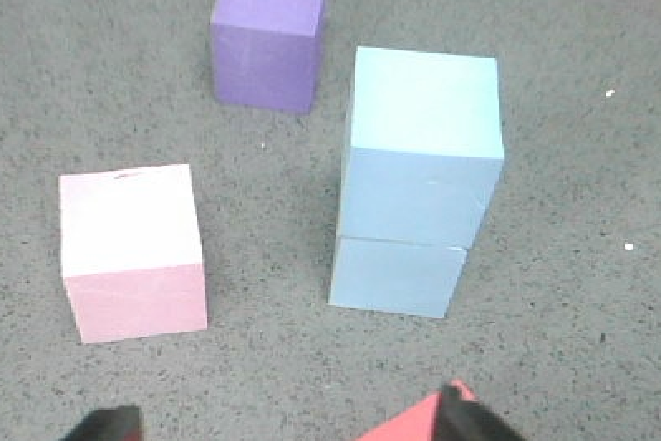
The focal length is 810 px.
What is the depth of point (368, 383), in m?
0.394
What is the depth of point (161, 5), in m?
0.554
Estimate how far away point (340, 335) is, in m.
0.410
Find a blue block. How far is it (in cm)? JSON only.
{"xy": [385, 277], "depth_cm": 39.2}
